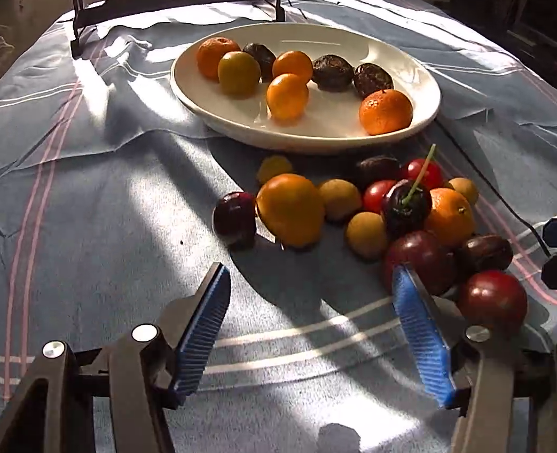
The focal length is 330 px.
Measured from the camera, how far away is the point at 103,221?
0.20m

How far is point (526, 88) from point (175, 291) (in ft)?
1.79

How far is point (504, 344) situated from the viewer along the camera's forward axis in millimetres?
65

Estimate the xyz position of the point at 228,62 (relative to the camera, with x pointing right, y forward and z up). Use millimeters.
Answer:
(-47, 263, 143)

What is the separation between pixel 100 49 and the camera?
15.00 inches

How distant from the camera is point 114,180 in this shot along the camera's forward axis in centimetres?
22.2

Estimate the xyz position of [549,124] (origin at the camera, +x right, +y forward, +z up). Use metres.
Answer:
(0.364, 0.314, 0.128)

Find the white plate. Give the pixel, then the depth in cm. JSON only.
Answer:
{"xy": [415, 77], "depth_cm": 29.8}

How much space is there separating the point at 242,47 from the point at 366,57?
150 millimetres

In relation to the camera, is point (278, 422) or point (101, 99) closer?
point (278, 422)

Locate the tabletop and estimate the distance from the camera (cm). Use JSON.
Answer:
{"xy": [90, 221], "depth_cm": 19.7}

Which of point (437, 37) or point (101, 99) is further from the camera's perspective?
point (437, 37)

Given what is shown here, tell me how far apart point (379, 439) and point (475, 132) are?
0.879 feet

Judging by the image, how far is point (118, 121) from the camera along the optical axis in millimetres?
250

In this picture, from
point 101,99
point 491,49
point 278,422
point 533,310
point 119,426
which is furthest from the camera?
point 491,49

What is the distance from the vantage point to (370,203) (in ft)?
0.62

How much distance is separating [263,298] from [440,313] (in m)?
0.10

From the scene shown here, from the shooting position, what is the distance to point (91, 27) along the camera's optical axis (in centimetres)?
46.5

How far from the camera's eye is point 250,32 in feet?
1.13
